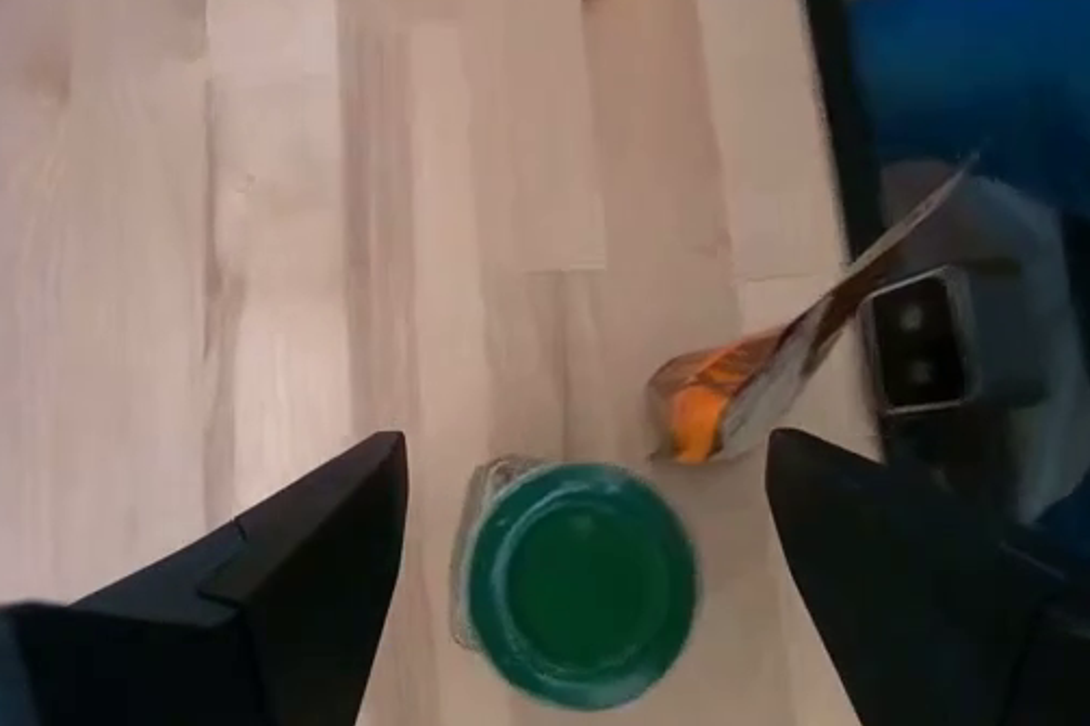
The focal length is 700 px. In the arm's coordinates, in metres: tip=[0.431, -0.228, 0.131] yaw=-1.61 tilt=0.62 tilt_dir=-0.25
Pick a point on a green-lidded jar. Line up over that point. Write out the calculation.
Green-lidded jar: pixel (579, 584)
Going straight down, the gripper lands at: (556, 478)
Error right in the picture ≈ 0.004 m
Error up in the picture ≈ -0.018 m
Picture right, in the arm's axes = (cos(yaw), sin(yaw)) = (cos(-1.61), sin(-1.61)) = (-0.039, -0.999)
Picture up, in the arm's axes = (-sin(yaw), cos(yaw)) = (0.999, -0.039)
Move = error right × picture right + error up × picture up = 0.004 × (-0.039, -0.999) + (-0.018) × (0.999, -0.039) = (-0.018, -0.003) m
New position = tip + move = (0.431, -0.228) + (-0.018, -0.003) = (0.413, -0.231) m
Distance to move = √((-0.018)² + (-0.003)²) = 0.018 m
Lined up before the move (within 0.02 m)? 0.018 < 0.02, so yes
